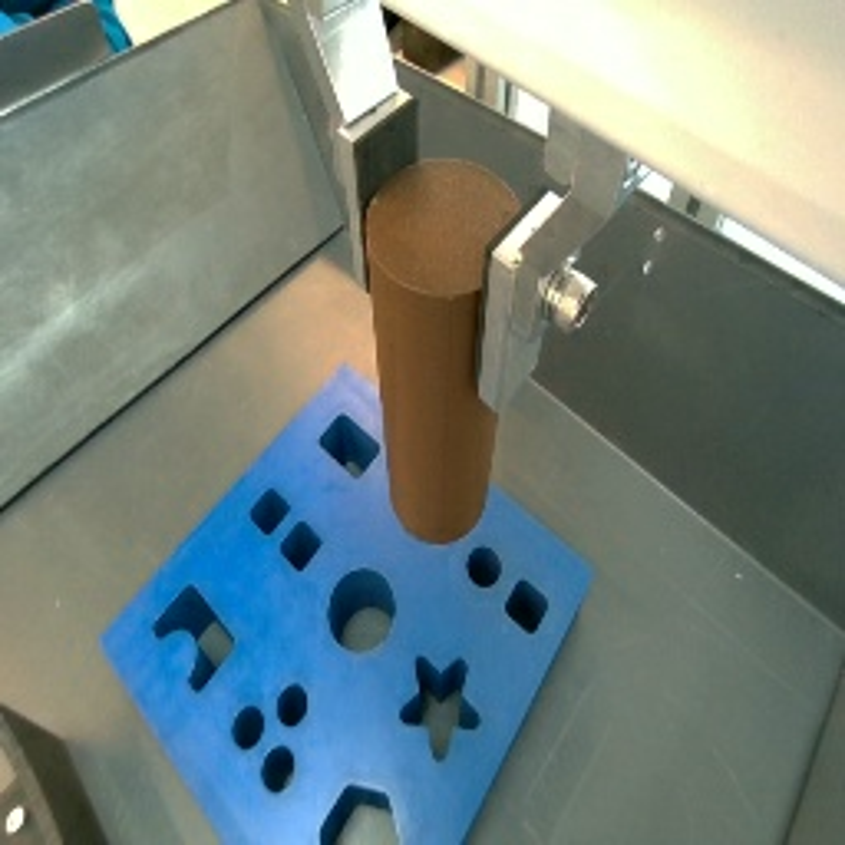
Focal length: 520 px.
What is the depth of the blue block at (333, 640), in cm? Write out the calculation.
True span ≈ 22.7 cm
Edges: (202, 526), (491, 777)
Span in pixels = √((491 − 202)² + (777 − 526)²) = 383 px
Distance from the camera = focal length × true span / span in pixels = 520 × 22.7 / 383 = 30.8 cm
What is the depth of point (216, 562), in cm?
34.9
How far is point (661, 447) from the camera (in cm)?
40.8
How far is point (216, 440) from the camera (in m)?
0.46
